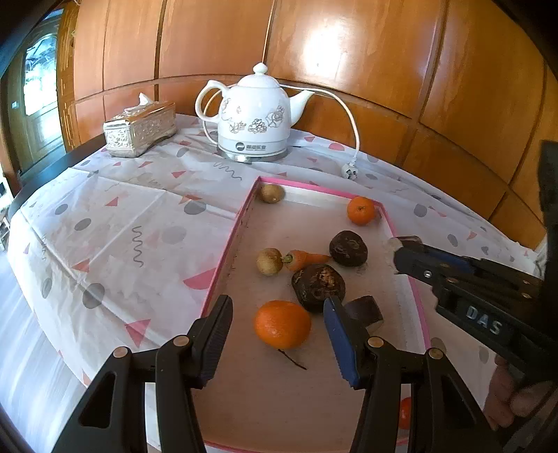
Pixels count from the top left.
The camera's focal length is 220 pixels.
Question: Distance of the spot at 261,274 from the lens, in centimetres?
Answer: 21 cm

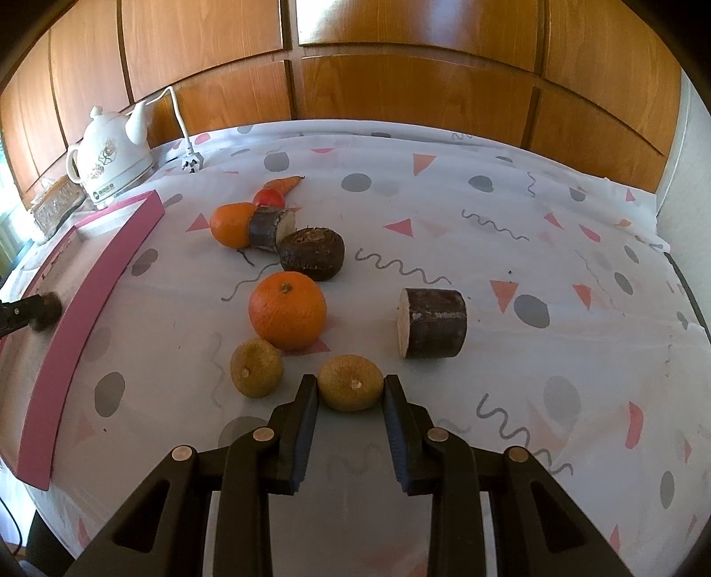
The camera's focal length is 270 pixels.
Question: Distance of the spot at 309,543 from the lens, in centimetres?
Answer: 8 cm

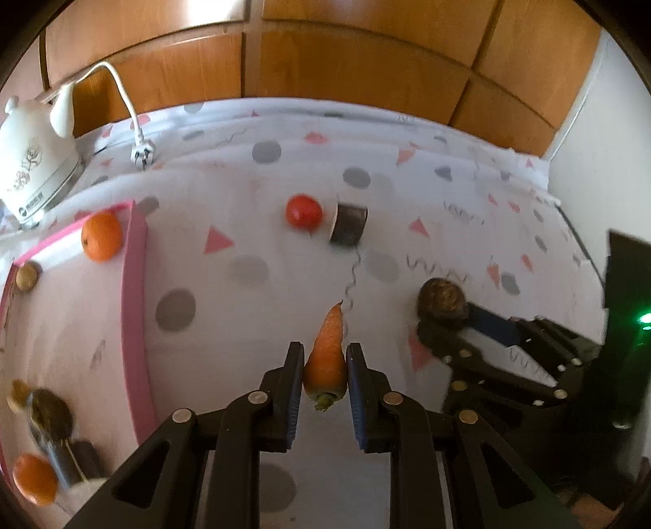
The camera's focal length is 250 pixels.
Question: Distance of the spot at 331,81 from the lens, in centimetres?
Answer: 30 cm

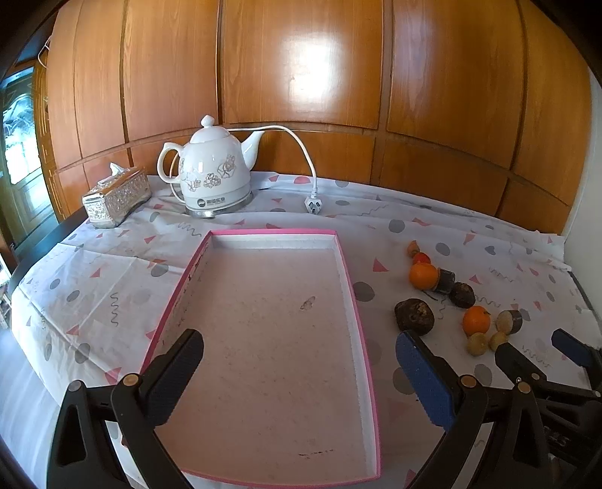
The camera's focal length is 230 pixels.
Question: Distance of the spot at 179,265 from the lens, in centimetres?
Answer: 31 cm

